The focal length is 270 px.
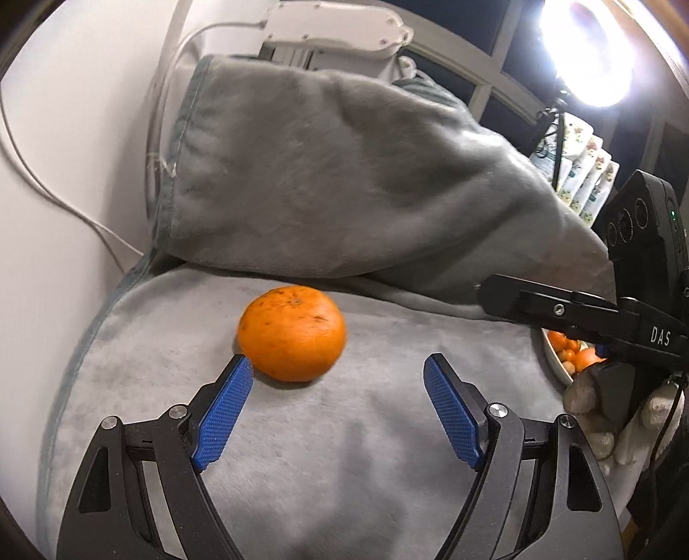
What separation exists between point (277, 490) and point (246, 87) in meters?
0.276

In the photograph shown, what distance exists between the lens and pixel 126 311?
0.160m

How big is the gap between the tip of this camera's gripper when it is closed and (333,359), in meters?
0.038

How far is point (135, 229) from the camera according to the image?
0.177 meters

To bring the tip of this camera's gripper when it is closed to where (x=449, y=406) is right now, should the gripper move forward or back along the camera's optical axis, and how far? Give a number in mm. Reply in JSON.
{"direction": "back", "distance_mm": 45}

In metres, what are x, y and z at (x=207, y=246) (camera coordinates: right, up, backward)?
(-0.112, 0.034, -0.203)

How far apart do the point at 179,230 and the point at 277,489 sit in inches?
7.52

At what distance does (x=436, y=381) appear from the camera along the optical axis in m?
0.101

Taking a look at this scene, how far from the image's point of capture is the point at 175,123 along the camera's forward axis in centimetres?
14.1

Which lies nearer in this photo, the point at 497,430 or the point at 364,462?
the point at 497,430

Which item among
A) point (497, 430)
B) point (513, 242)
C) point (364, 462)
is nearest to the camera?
point (497, 430)

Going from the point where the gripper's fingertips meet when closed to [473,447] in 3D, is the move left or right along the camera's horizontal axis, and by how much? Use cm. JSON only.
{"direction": "right", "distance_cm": 4.1}

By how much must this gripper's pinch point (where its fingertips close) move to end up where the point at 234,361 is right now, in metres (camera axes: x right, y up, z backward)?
(-0.046, 0.001, 0.023)

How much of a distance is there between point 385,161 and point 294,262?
0.389 feet

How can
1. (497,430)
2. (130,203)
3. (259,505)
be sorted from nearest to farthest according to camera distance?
(497,430) → (259,505) → (130,203)

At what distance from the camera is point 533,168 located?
0.226m

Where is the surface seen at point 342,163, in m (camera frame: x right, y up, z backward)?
(0.002, 0.099, -0.196)

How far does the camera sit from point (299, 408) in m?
0.162

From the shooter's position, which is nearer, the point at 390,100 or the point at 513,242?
the point at 390,100

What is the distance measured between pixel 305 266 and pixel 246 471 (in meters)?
0.175

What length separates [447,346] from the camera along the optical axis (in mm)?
254

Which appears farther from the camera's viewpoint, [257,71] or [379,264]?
[379,264]

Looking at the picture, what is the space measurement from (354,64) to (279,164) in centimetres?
11.8

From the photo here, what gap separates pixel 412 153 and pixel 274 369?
187 millimetres

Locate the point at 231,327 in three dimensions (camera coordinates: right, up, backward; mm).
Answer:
(-84, -32, -192)

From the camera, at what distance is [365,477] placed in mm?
134

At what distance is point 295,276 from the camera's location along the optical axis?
0.815 ft
